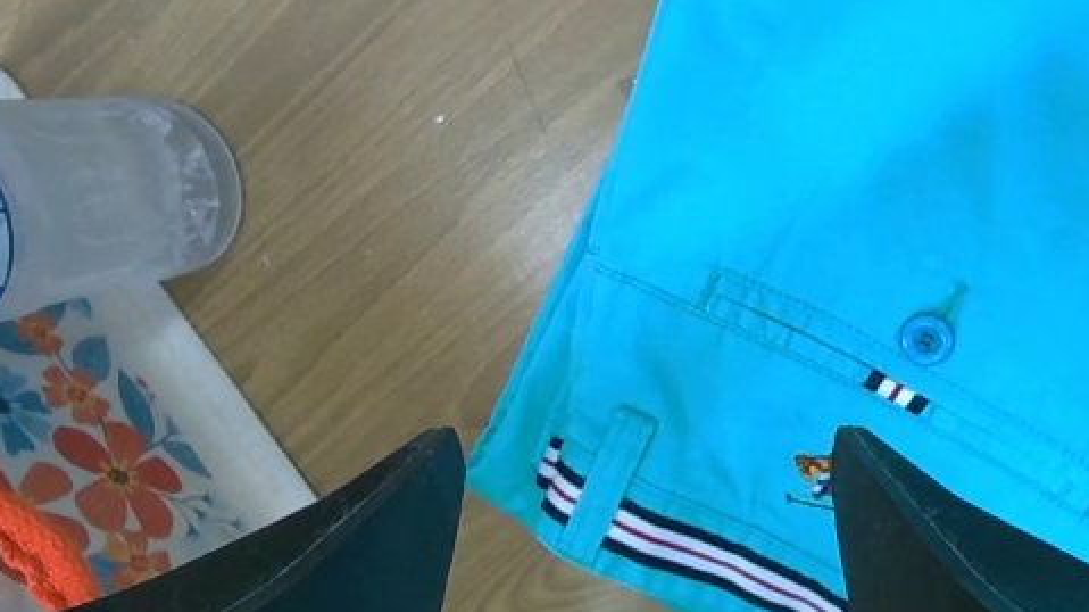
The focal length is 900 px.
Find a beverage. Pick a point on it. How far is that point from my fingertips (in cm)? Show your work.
Where the fingertips would meet: pixel (642, 448), depth: about 14.9 cm
Beverage: pixel (78, 194), depth: about 26.2 cm
Forward = object depth - fingertip depth = 26.2 - 14.9 = 11.3 cm
Right of the fingertips: about -17.2 cm
Down from the fingertips: about -6.0 cm
Total distance = sqrt(forward^2 + right^2 + down^2) = sqrt(11.3^2 + (-17.2)^2 + (-6.0)^2) = 21.4 cm
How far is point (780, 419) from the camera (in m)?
0.278
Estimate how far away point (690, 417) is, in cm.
27.7
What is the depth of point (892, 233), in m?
0.255
